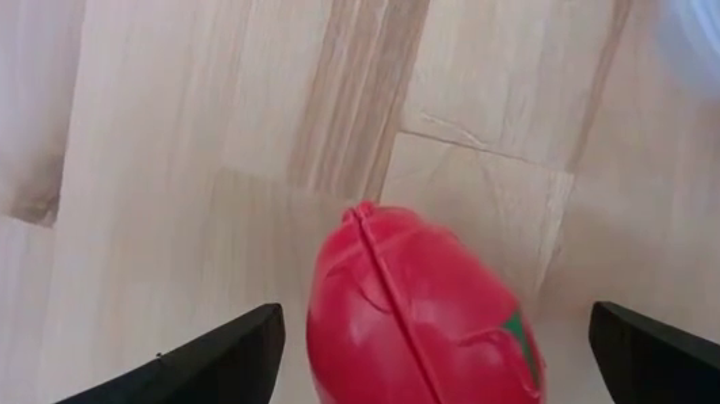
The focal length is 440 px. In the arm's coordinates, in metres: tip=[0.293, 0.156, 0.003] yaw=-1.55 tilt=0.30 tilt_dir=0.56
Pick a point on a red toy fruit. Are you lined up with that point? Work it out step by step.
Red toy fruit: pixel (426, 354)
Spot straight below the gripper: (435, 321)
Error right in the picture ≈ 0.001 m
Error up in the picture ≈ 0.003 m
Picture right, in the arm's axes = (cos(yaw), sin(yaw)) = (cos(-1.55), sin(-1.55)) = (0.021, -1.000)
Picture up, in the arm's axes = (-sin(yaw), cos(yaw)) = (1.000, 0.021)
Move = error right × picture right + error up × picture up = 0.001 × (0.021, -1.000) + 0.003 × (1.000, 0.021) = (0.003, -0.001) m
Goal = tip + move = (0.293, 0.156) + (0.003, -0.001) = (0.296, 0.155) m
Distance to move = √(0.003² + (-0.001)²) = 0.003 m
Lined up (within 0.02 m)? 0.003 < 0.02, so yes
